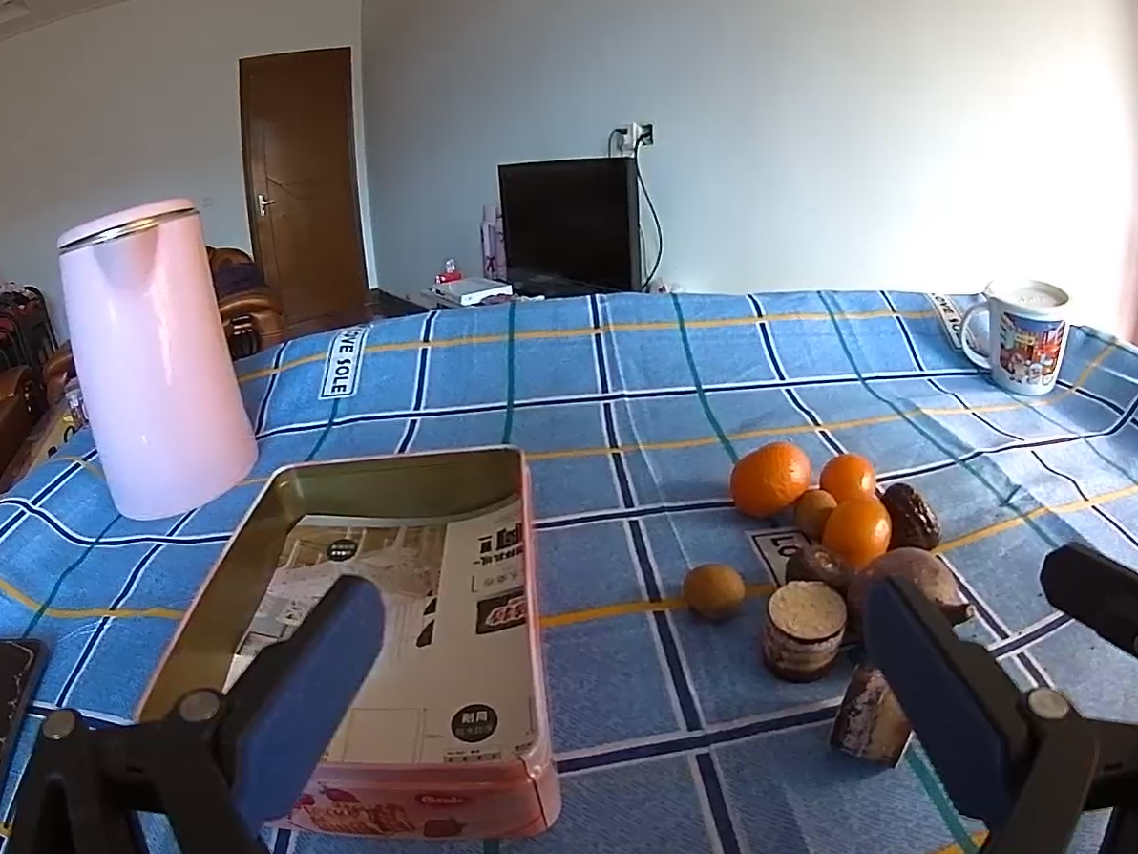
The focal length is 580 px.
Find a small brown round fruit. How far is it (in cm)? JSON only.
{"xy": [715, 589], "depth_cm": 24.7}
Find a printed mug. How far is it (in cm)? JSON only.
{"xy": [1028, 314], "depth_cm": 43.8}
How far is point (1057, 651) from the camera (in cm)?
20.0
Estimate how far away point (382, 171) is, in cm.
363.1
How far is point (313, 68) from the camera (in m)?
3.336
